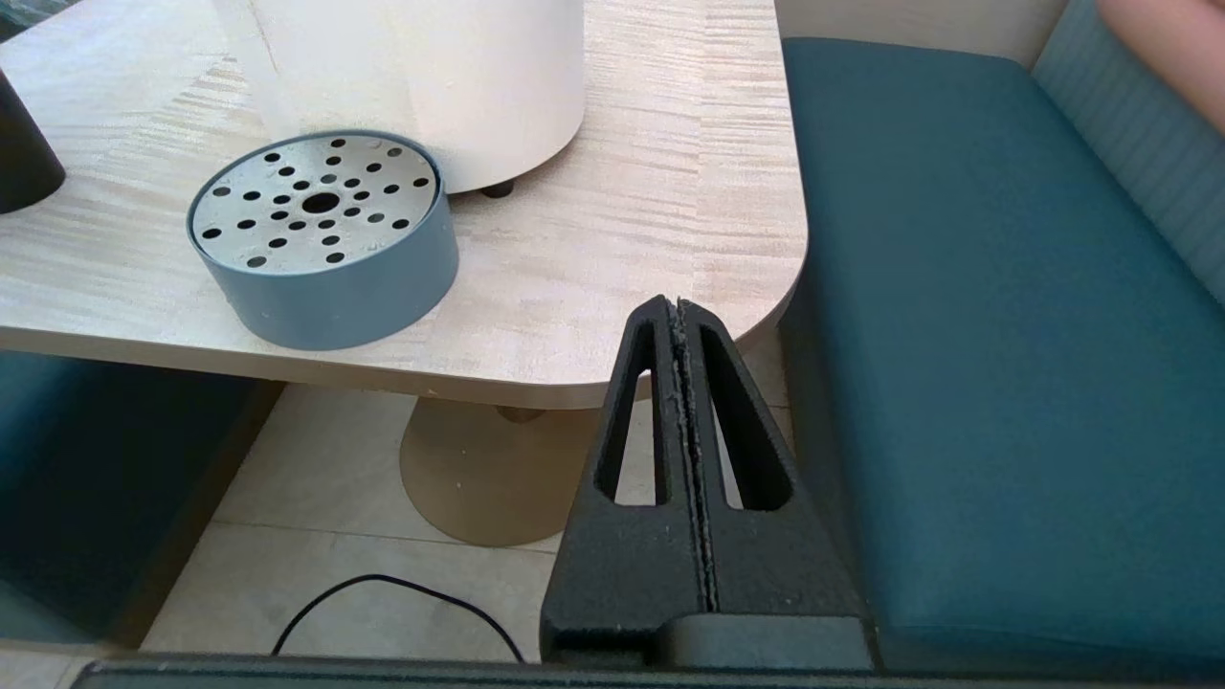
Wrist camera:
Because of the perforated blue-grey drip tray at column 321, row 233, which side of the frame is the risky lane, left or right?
Left.

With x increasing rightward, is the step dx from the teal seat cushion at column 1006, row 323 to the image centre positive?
No.

